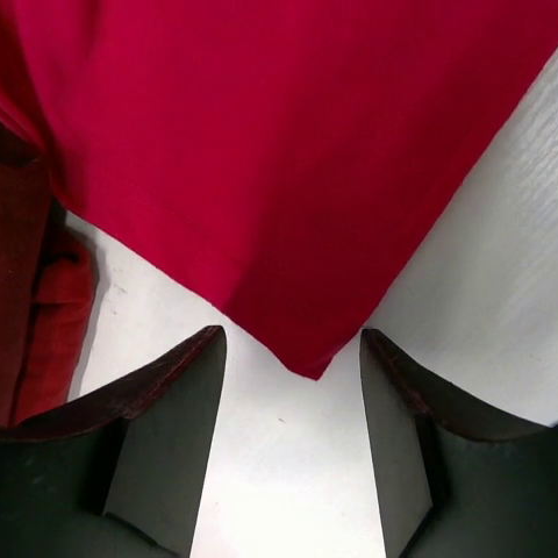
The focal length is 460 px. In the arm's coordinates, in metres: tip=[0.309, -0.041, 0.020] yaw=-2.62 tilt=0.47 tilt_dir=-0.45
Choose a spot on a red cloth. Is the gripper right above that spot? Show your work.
Red cloth: pixel (273, 148)
Going straight down, the gripper lands at: (296, 330)
Offset right in the picture ≈ -0.005 m
Offset up in the picture ≈ 0.061 m
Picture right, in the arm's axes = (cos(yaw), sin(yaw)) = (cos(-2.62), sin(-2.62)) = (-0.867, -0.498)
Picture up, in the arm's axes = (-sin(yaw), cos(yaw)) = (0.498, -0.867)
Move = offset right × picture right + offset up × picture up = -0.005 × (-0.867, -0.498) + 0.061 × (0.498, -0.867) = (0.035, -0.050) m
Target = tip + move = (0.309, -0.041) + (0.035, -0.050) = (0.344, -0.091) m
Length of the move = √(0.035² + (-0.050)²) = 0.061 m
Lined up (within 0.02 m)? 0.061 ≥ 0.02, so no
